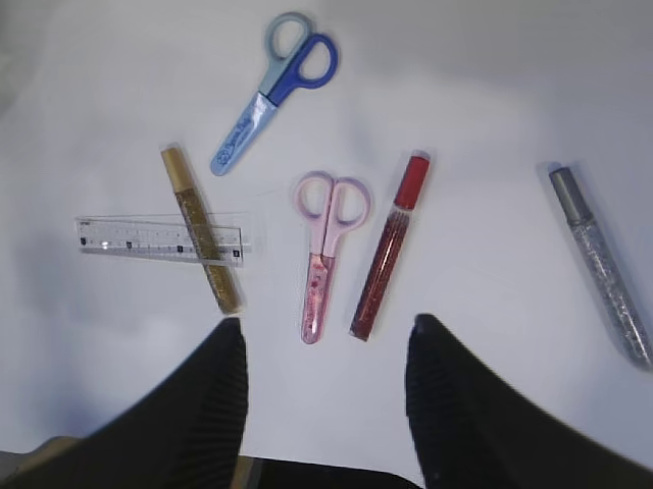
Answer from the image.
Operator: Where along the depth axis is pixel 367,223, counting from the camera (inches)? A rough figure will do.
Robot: About 13 inches
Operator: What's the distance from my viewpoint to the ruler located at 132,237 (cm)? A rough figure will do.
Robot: About 40 centimeters
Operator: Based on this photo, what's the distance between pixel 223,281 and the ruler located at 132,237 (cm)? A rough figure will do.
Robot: About 9 centimeters
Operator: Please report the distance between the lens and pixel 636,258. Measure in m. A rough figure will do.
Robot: About 0.29 meters
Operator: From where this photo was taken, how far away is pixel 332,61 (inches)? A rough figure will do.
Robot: About 13 inches
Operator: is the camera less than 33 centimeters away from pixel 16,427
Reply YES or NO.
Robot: NO
